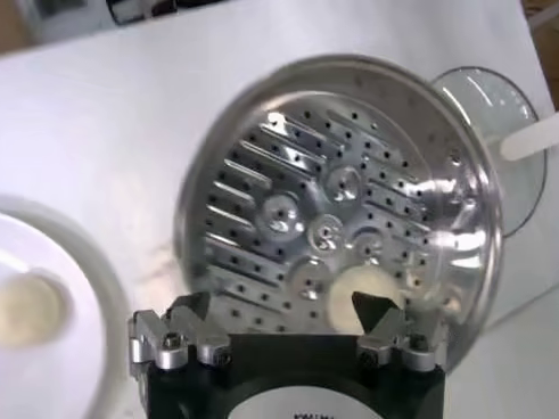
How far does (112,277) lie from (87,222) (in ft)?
0.24

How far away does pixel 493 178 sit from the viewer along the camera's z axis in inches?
14.05

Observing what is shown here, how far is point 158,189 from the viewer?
470 mm

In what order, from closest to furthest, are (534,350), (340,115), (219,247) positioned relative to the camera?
1. (219,247)
2. (340,115)
3. (534,350)

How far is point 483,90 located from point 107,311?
0.67 metres

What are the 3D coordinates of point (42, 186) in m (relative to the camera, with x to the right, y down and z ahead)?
(-0.281, -0.028, 0.429)

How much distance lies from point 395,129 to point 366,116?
0.123 feet

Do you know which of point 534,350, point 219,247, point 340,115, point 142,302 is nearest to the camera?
point 219,247

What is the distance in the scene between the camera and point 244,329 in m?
0.35

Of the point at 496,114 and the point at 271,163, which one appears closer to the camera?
the point at 271,163

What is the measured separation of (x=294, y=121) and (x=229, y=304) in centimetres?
18.9

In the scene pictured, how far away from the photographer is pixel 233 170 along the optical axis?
0.35 m

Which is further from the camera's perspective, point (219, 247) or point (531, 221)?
point (531, 221)

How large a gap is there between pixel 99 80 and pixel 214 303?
1.042ft

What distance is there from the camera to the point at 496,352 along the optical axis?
2.040 feet

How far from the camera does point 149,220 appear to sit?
464 millimetres

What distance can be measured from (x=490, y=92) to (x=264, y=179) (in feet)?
1.64

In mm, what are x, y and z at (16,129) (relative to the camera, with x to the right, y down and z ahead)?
(-309, -94, 423)

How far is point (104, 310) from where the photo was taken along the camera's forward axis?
443mm

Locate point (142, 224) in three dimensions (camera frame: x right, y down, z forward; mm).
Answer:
(-172, 19, 461)

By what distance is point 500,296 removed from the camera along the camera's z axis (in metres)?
0.63

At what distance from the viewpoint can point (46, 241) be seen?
40.3 cm
